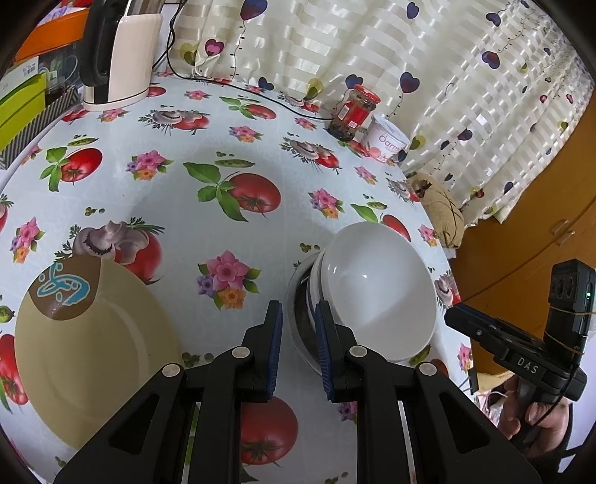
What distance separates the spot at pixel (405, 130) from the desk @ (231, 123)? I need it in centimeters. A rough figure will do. 46
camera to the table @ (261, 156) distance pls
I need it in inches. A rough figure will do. 12
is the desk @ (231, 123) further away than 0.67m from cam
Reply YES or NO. NO.
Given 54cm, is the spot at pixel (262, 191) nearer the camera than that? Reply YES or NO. YES.
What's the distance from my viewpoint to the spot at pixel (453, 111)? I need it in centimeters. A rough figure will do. 47
